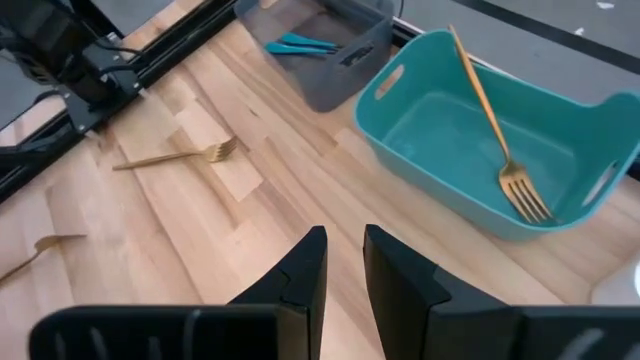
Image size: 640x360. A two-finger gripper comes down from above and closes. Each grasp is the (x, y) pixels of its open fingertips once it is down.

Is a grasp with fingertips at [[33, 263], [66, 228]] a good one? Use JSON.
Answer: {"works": true}

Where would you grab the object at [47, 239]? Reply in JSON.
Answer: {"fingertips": [[49, 232], [52, 260]]}

